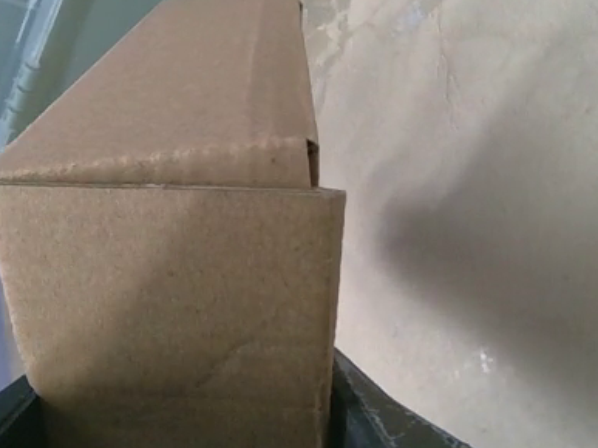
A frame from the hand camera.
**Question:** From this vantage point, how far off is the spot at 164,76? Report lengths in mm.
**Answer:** 129 millimeters from the camera.

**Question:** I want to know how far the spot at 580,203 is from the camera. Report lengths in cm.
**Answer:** Looks like 26.1 centimeters.

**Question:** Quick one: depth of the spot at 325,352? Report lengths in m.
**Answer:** About 0.100 meters from the camera.

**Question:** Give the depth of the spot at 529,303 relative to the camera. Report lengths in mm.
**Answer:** Maybe 271 millimeters.

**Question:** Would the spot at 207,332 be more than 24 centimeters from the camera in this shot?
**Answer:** no

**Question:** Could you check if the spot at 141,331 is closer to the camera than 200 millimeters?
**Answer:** yes

